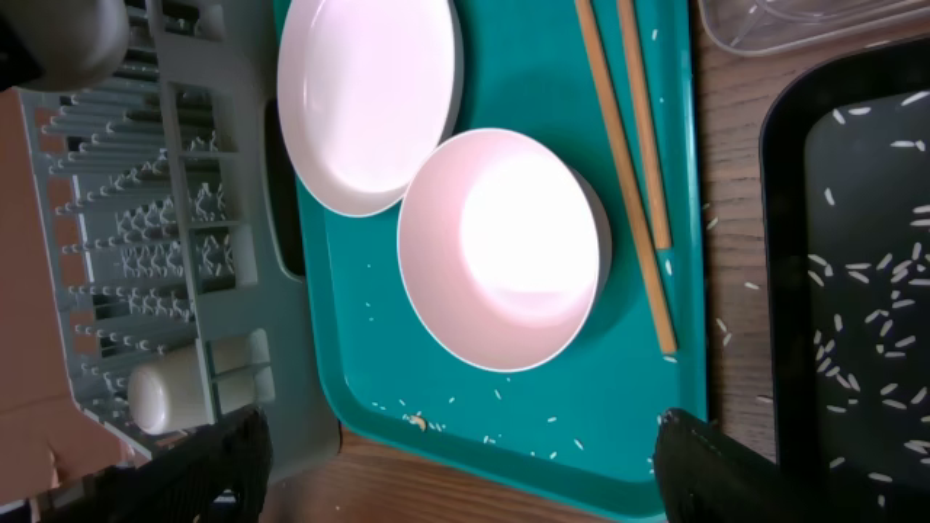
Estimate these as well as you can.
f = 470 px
[request] Which way should the end effector shift to line up with the thin wooden chopstick at (654, 273), left or right? Tell me briefly.
[reply] Right, no doubt.
[request] how far sideways is the teal tray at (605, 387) from the tool tip
Tell me briefly.
[reply] Just about 0.076 m to the right.
[request] how far forward along the tool axis is the teal tray relative to the finger tips
Tell me briefly.
[reply] That'd be 0.128 m.
